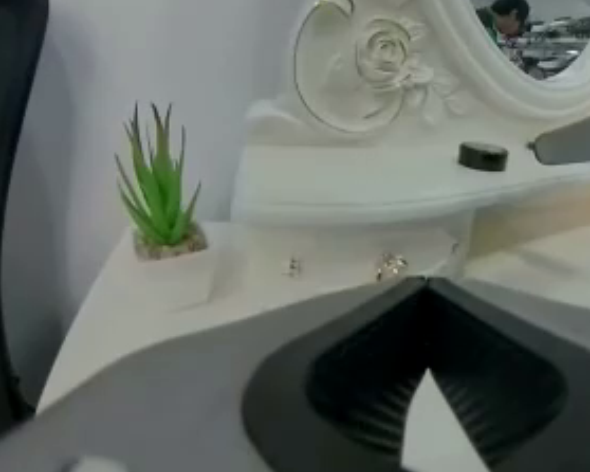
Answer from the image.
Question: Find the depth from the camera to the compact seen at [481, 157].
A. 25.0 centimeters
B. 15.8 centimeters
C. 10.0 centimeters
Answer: A.

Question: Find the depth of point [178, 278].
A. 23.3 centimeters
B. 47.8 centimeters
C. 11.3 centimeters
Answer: A.

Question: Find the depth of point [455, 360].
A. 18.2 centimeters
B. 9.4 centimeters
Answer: B.

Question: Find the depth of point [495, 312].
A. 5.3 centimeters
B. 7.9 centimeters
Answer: B.

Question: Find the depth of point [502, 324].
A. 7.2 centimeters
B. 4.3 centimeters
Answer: A.

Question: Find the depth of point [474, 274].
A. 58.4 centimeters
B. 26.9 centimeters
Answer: B.

